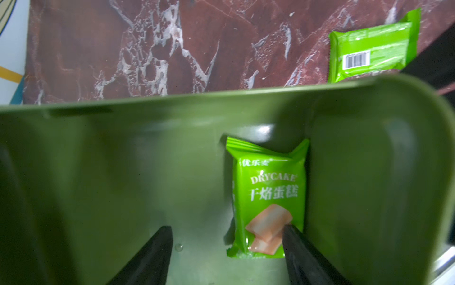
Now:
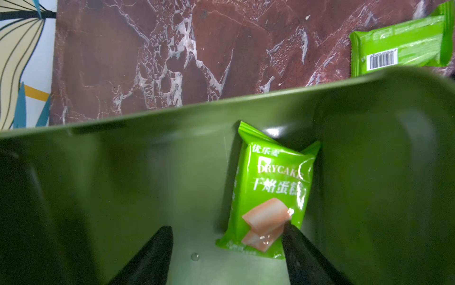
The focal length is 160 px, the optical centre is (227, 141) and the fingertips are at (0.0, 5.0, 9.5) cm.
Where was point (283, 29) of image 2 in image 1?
[268, 24]
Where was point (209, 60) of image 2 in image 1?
[195, 50]
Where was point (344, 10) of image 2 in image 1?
[325, 10]
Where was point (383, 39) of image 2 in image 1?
[357, 40]
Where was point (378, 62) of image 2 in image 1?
[353, 62]
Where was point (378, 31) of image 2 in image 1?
[354, 33]
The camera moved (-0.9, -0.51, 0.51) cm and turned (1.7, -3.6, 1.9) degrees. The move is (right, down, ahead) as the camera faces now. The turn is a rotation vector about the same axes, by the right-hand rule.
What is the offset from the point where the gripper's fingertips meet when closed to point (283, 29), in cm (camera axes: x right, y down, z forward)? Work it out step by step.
Match in image 1: (268, 24)
Lens distortion: small
With the camera's turn undone = (268, 24) rotated by (-1.7, 3.6, -1.9) degrees = (274, 28)
Shift in x = 274 − 283 = -9 px, too small to triangulate
Depth ≈ 19.9 cm
Right of the camera ≈ 7.0 cm
Down from the camera ≈ -13.1 cm
From the fingertips = (right, down, depth) − fingertips = (7.0, -13.1, 19.9) − (0.0, 5.0, 9.5) = (7.0, -18.1, 10.4) cm
Between the fingers? no
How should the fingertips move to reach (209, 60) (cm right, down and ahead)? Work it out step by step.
Match in image 1: (195, 50)
Lens distortion: small
With the camera's turn undone = (195, 50) rotated by (-1.7, 3.6, -1.9) degrees = (203, 58)
Shift in x = 203 − 209 = -6 px, too small to triangulate
Depth ≈ 23.1 cm
Right of the camera ≈ -2.6 cm
Down from the camera ≈ -11.0 cm
From the fingertips = (right, down, depth) − fingertips = (-2.6, -11.0, 23.1) − (0.0, 5.0, 9.5) = (-2.6, -16.0, 13.6) cm
Between the fingers? no
